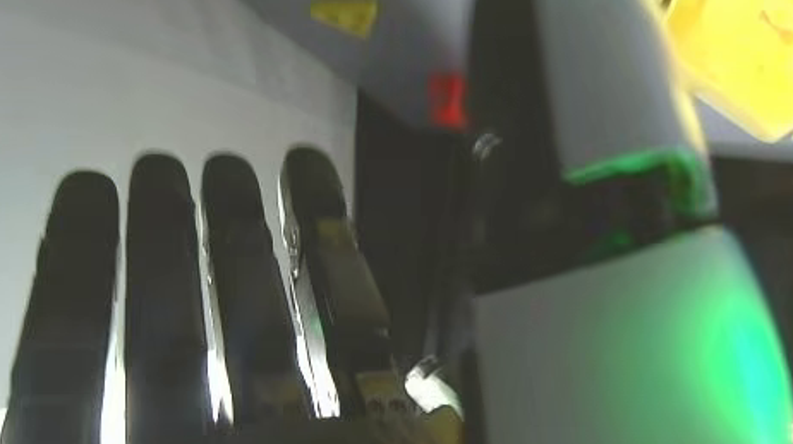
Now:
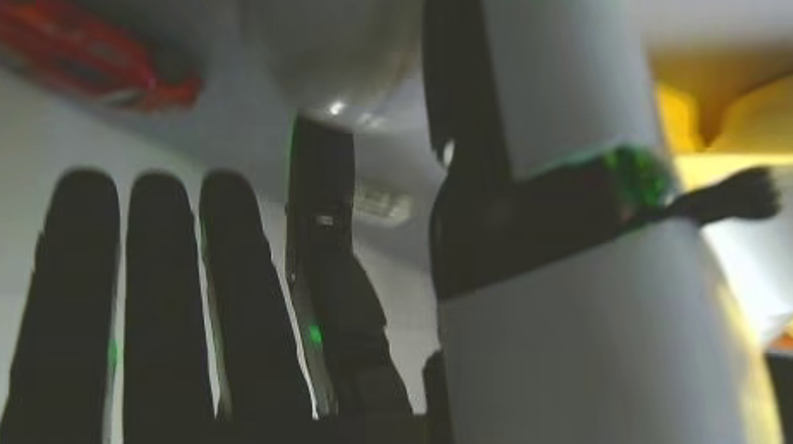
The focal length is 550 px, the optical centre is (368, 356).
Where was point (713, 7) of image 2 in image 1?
out of view
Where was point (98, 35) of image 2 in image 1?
out of view
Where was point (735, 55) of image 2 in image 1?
out of view
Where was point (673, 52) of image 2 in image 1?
out of view
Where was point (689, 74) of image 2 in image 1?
out of view
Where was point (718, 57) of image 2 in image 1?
out of view
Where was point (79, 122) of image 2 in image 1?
out of view
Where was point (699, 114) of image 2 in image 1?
out of view
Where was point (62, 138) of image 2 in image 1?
out of view
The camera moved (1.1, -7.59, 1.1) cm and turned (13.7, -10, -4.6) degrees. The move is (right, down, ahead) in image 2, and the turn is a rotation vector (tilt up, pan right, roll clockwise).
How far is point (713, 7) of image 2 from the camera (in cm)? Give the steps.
Same point in image 1: out of view, so can't triangulate
Depth by eye ≈ 11.2 cm
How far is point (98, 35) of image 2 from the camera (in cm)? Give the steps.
Same point in image 1: out of view, so can't triangulate
Depth by eye ≈ 15.5 cm
